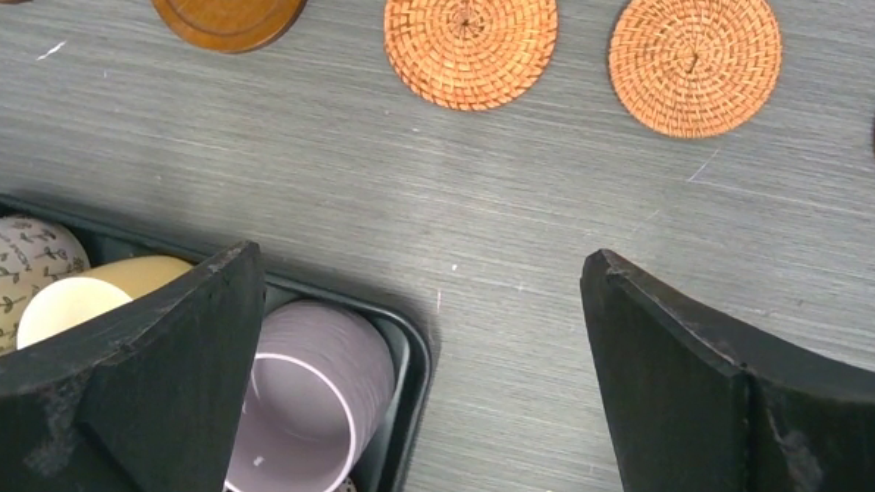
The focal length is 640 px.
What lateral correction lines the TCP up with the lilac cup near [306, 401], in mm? left by 82 mm
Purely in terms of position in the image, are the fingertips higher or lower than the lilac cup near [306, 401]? higher
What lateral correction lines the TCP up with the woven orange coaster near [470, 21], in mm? right by 26 mm
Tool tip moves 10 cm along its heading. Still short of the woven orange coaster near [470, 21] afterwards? yes
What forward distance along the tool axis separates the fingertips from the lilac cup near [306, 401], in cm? about 7.7 cm
